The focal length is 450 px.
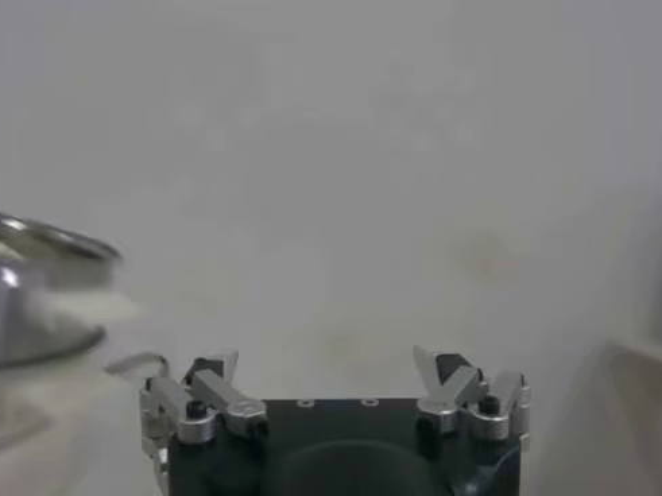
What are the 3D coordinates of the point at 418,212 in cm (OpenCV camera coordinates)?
(12.6, -5.1, 65.4)

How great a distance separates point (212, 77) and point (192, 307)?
0.352 meters

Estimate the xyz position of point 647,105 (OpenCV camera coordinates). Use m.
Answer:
(0.449, -0.202, 0.654)

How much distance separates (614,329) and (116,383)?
0.716 metres

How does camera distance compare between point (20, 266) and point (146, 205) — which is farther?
point (146, 205)

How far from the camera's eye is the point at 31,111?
0.681 metres

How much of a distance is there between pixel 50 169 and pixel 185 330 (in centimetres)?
33.7

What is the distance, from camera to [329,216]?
2.159 ft

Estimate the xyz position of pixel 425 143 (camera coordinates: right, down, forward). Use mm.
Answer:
(136, -152, 658)

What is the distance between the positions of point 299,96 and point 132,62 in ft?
0.879

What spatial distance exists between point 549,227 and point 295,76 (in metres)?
0.429

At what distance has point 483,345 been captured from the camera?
0.644 meters

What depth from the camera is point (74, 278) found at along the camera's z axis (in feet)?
1.018

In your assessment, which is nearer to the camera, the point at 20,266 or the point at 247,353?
the point at 20,266

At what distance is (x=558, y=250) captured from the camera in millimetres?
646

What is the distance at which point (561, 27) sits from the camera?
66.2 centimetres

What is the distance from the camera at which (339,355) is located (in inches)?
25.64

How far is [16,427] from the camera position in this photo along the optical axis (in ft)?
0.918

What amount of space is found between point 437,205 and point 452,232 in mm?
44

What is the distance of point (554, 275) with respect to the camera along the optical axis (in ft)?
2.115
